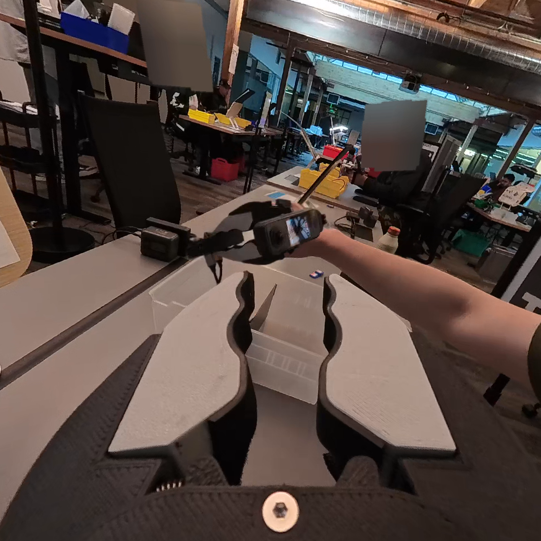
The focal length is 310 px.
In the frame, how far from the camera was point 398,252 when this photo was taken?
2.266 meters

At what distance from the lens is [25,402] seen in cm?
36.1

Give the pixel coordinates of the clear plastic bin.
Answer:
(280, 352)

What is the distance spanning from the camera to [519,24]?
455.8 cm

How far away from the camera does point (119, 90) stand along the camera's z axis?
3.802m

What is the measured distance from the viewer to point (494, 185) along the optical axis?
4.889m

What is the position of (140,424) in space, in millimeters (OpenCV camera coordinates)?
(-28, 34, 67)

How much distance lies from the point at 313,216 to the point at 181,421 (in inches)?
15.46

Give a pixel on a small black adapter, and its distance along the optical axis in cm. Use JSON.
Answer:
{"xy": [160, 244], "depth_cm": 72.7}

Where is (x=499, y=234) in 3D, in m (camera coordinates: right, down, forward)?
(3.516, -0.516, 4.545)

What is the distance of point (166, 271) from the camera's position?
2.309 ft

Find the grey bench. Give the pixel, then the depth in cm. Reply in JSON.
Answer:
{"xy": [42, 308], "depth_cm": 50.7}

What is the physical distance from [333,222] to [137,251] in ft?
3.495

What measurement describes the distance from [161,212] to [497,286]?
1.116m

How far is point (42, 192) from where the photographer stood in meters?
2.571

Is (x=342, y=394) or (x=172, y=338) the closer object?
(x=342, y=394)

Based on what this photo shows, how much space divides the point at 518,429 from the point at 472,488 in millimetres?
2080

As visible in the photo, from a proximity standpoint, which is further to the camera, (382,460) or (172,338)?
(172,338)

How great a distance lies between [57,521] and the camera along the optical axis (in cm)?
5.1
